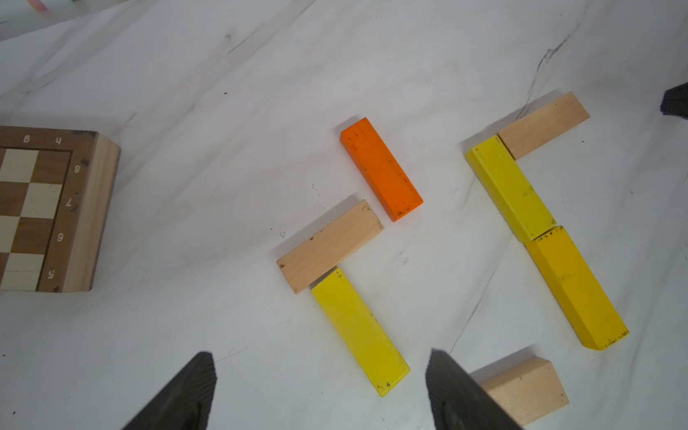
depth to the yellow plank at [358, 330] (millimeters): 215
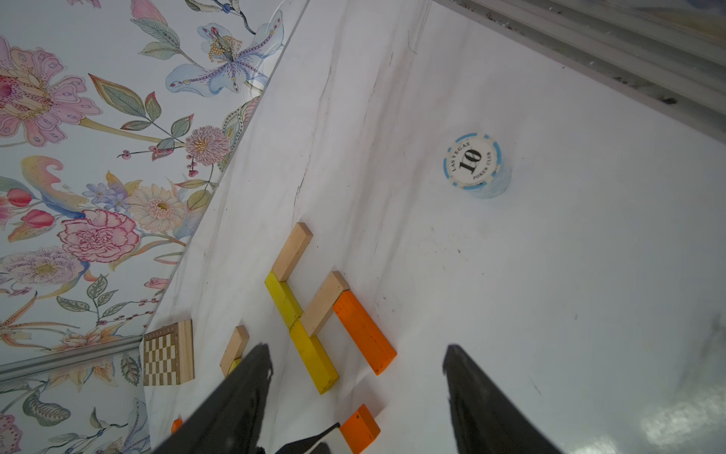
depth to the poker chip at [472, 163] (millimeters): 187
